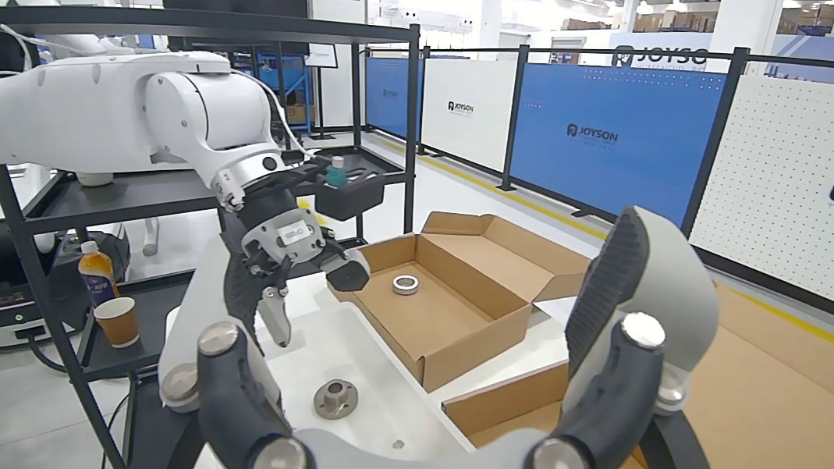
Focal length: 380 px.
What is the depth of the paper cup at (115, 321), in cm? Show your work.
Real size ≈ 10.0 cm
Edges: (113, 299), (119, 348)
Size in pixels = √((119 − 113)² + (348 − 299)²) = 49 px
Depth = focal length × real size / size in pixels = 380 × 10.0 / 49 = 77.6 cm
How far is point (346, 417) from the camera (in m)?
0.430
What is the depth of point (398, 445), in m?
0.401
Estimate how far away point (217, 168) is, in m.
0.347
